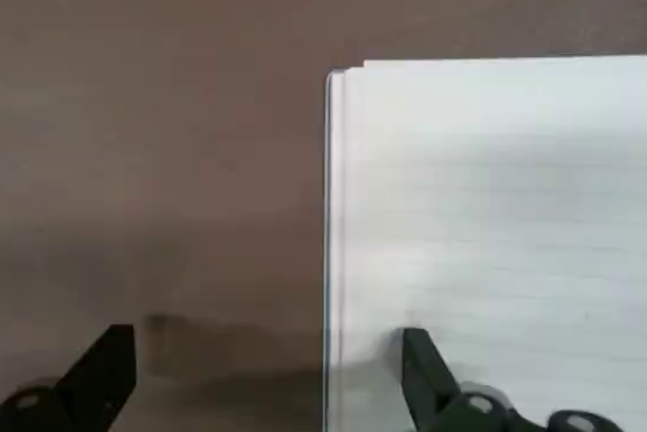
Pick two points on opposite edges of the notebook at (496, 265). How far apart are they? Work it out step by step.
Real span ~ 10.1 cm
Edge pixels: (496, 60), (496, 386)
Apparent span = 386 - 60 = 326 px
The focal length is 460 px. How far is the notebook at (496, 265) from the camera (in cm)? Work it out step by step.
Distance = focal length * real span / apparent span = 460 * 10.1 / 326 = 14.3 cm
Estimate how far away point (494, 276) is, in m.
0.14
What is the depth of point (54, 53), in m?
0.16
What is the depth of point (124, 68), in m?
0.16
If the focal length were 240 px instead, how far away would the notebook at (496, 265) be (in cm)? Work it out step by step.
Distance = focal length * real span / apparent span = 240 * 10.1 / 326 = 7.4 cm
